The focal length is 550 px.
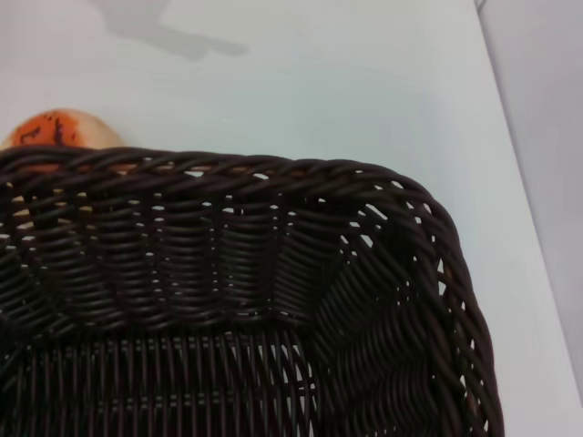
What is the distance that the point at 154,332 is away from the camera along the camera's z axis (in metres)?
0.28

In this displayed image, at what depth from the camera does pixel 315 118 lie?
0.37 metres

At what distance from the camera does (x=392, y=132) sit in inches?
15.08

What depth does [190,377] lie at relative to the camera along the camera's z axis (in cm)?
28.0

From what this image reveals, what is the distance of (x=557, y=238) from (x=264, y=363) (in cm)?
20.5

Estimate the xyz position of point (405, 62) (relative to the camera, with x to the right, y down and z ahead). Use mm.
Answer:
(81, -118, 416)

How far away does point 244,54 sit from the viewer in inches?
14.97

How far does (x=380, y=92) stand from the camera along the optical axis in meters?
0.40

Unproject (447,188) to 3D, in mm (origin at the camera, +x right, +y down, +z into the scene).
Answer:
(102, -22, 374)

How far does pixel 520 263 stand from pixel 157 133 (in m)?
0.25

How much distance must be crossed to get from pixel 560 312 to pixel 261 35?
0.890 ft

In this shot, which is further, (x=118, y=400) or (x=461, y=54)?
(x=461, y=54)

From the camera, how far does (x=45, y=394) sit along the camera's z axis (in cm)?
26.4

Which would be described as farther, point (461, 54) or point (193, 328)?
point (461, 54)

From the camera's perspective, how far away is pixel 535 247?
0.37m

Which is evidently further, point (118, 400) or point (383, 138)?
point (383, 138)

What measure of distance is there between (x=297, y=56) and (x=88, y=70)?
13.9cm

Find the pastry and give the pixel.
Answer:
[55, 130]
